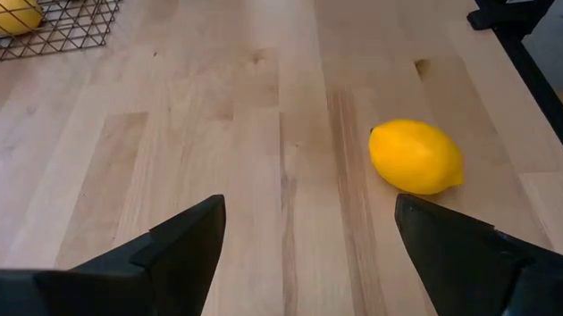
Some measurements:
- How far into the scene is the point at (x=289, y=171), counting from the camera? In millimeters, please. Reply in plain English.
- The range from the camera to the point at (x=289, y=171) is 250 mm.
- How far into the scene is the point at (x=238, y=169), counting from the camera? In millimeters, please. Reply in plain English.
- The range from the camera to the point at (x=238, y=169) is 257 mm.
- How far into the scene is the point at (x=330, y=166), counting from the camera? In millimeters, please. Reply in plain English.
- The range from the camera to the point at (x=330, y=166) is 248 mm.
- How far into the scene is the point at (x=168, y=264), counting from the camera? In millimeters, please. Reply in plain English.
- The range from the camera to the point at (x=168, y=264) is 67 mm.
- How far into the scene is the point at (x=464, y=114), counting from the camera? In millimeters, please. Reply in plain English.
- The range from the camera to the point at (x=464, y=114) is 260 mm.
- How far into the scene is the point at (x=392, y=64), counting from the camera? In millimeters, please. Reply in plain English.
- The range from the camera to the point at (x=392, y=64) is 302 mm.
